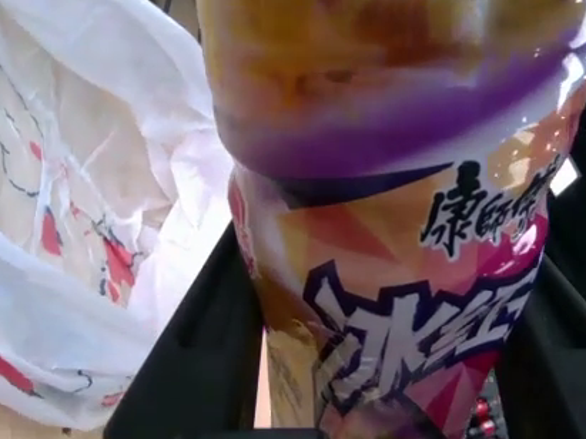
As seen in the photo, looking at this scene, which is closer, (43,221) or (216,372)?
(216,372)

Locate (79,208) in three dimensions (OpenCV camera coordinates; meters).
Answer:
(-0.140, -0.007, 0.323)

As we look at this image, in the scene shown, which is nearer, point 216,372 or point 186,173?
point 216,372

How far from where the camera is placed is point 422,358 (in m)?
0.08

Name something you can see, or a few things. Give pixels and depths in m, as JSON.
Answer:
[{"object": "bottle", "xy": [411, 215], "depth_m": 0.066}, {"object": "bag", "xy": [26, 215], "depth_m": 0.262}]

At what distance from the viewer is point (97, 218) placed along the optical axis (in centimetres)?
34.1

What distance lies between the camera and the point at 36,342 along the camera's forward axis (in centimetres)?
18.9

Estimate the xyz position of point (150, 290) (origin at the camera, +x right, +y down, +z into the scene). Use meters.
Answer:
(-0.103, 0.052, 0.351)

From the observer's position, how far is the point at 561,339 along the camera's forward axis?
79 mm

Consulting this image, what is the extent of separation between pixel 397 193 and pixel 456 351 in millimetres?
35

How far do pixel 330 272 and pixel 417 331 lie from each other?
18mm

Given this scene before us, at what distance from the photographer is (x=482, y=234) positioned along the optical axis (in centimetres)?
6.9

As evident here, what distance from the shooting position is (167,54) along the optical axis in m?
0.36

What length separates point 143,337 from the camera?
0.24 m

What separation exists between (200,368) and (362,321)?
0.091 ft

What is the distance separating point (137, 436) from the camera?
6.7cm

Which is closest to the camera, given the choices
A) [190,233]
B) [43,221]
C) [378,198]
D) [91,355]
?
[378,198]

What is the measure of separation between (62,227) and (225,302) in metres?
0.24
